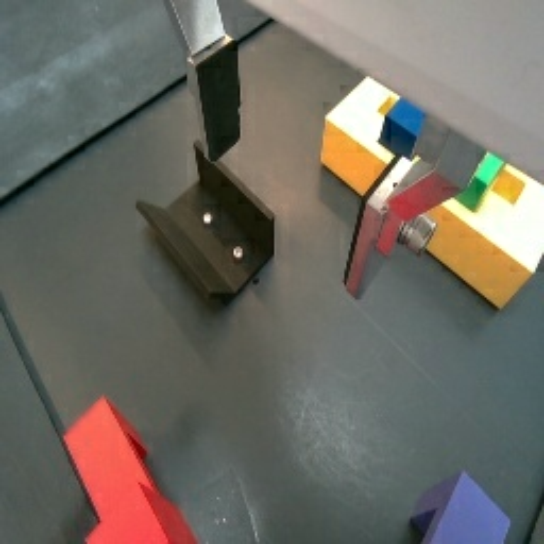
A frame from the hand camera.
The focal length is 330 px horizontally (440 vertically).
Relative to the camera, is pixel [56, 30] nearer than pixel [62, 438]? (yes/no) no
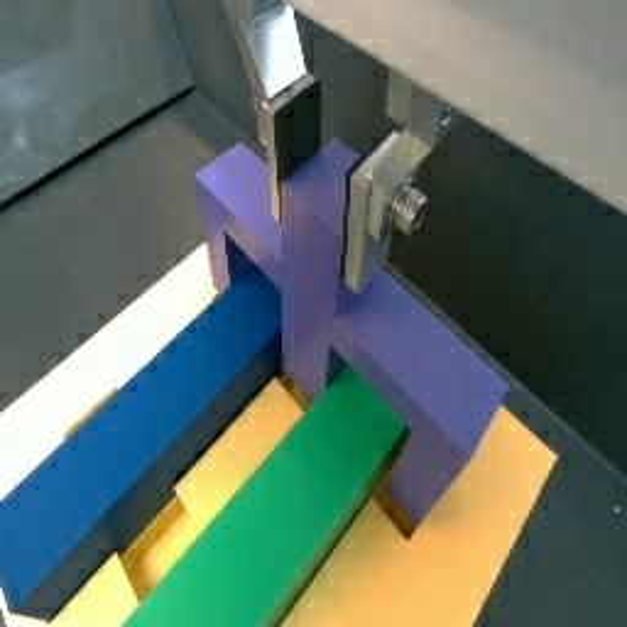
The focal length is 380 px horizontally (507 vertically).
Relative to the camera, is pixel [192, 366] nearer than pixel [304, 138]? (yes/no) no
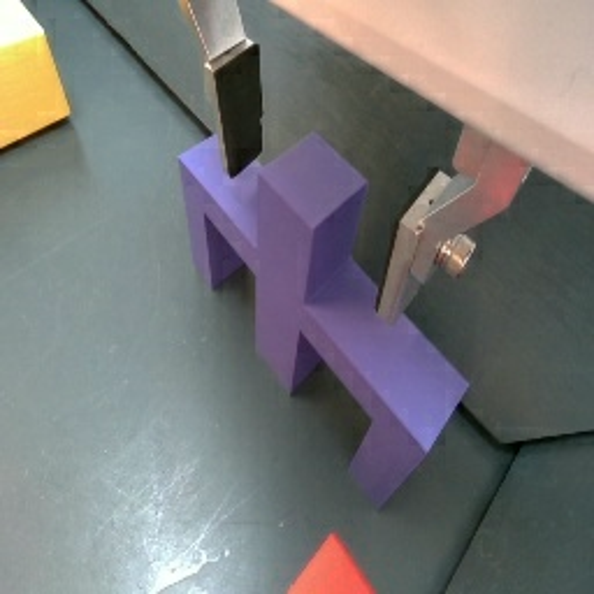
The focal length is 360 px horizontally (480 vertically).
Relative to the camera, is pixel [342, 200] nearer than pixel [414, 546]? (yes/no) yes
